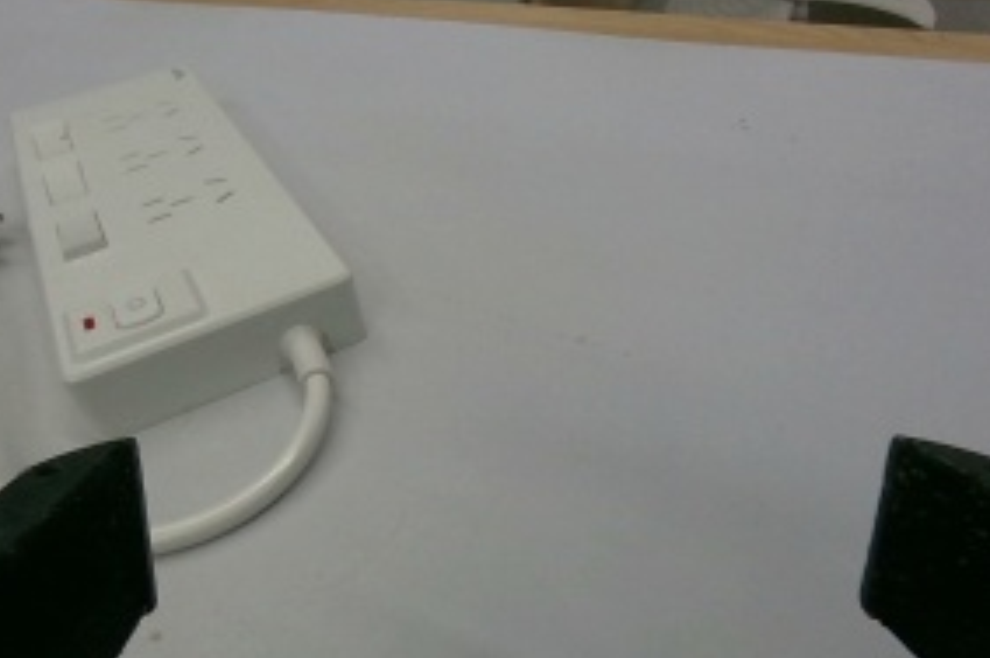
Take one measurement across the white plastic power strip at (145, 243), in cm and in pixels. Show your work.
Real size ≈ 8.2 cm
Endpoints: (44, 285), (280, 188)
Size in the image = √((280 - 44)² + (285 - 188)²) = 255 px
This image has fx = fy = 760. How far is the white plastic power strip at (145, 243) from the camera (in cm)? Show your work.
Distance = focal length · real size / size in the image = 760 · 8.2 / 255 = 24.4 cm
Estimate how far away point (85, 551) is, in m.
0.079
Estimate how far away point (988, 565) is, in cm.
7.7
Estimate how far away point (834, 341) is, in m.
0.215
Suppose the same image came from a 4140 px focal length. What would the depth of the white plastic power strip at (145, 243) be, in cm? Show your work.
Distance = focal length · real size / size in the image = 4140 · 8.2 / 255 = 133.1 cm
